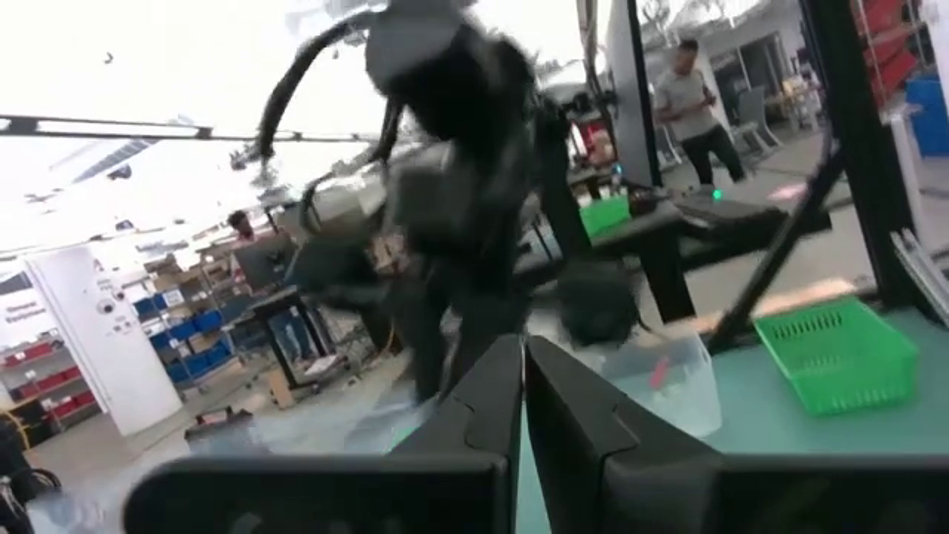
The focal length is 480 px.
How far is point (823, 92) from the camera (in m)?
0.572
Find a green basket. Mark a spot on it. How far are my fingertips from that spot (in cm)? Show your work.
Where the fingertips would meet: pixel (523, 355), depth ≈ 11.0 cm
Green basket: pixel (838, 378), depth ≈ 47.4 cm
Forward = object depth - fingertip depth = 47.4 - 11.0 = 36.4 cm
Right of the fingertips ≈ 34.9 cm
Down from the fingertips ≈ 8.8 cm
Total distance = √(forward² + right² + down²) = √(36.4² + 34.9² + 8.8²) = 51.2 cm
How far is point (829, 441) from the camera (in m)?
0.454
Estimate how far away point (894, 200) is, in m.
0.578
